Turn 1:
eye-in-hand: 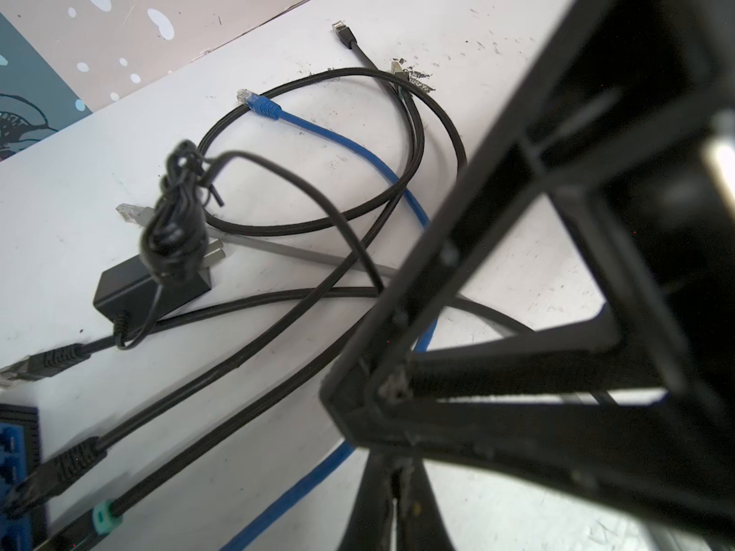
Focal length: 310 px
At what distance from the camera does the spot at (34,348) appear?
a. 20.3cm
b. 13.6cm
a. 20.3cm
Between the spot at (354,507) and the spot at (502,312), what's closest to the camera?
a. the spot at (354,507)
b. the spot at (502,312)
a. the spot at (354,507)
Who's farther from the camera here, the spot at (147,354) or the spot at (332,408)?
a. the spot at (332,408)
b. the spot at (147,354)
b. the spot at (147,354)
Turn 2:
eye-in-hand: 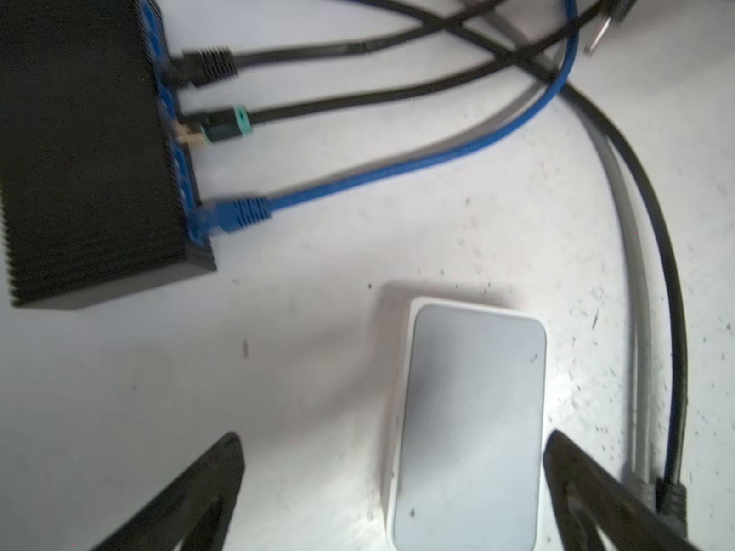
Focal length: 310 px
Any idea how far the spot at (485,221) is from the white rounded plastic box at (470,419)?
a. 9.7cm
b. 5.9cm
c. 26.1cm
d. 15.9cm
a. 9.7cm
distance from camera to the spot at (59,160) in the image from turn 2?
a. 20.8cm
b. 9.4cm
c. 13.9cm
c. 13.9cm
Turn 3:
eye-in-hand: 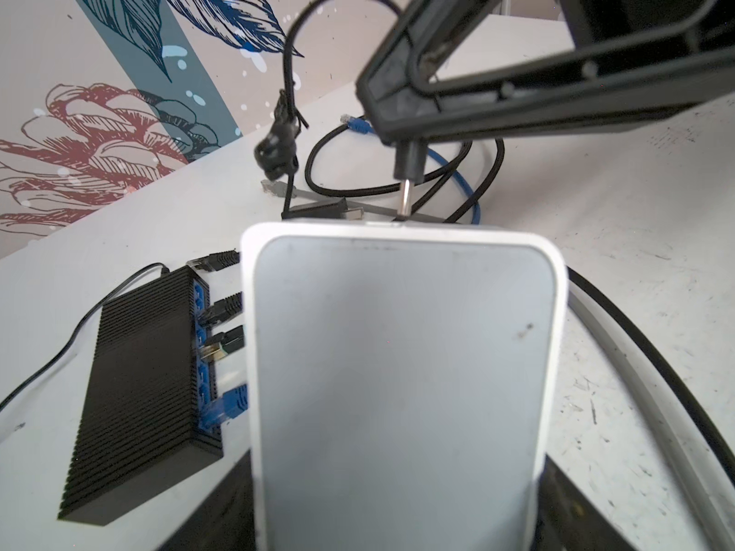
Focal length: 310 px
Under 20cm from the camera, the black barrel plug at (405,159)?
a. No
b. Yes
b. Yes
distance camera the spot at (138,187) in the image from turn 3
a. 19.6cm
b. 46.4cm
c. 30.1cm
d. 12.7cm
b. 46.4cm
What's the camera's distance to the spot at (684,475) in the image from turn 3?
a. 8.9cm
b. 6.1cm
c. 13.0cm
c. 13.0cm
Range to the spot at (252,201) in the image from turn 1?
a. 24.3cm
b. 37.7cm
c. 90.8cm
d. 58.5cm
a. 24.3cm
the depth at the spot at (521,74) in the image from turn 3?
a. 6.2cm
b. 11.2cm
a. 6.2cm
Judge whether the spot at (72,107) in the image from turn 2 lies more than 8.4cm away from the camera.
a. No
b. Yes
b. Yes
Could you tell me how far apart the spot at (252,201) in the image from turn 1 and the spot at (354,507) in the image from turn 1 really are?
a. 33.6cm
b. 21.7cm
b. 21.7cm
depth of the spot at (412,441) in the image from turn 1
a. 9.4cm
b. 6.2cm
b. 6.2cm
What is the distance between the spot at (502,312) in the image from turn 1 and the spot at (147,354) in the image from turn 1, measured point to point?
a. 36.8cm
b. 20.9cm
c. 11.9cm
b. 20.9cm
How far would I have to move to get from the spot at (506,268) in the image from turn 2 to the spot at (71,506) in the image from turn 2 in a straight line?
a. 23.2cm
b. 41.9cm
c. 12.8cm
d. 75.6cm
a. 23.2cm
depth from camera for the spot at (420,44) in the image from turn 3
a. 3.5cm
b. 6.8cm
b. 6.8cm
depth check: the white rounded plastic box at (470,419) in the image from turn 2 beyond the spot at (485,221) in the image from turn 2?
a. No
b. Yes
a. No
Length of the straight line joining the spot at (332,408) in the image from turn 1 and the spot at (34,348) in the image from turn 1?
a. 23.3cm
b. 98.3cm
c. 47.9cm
a. 23.3cm
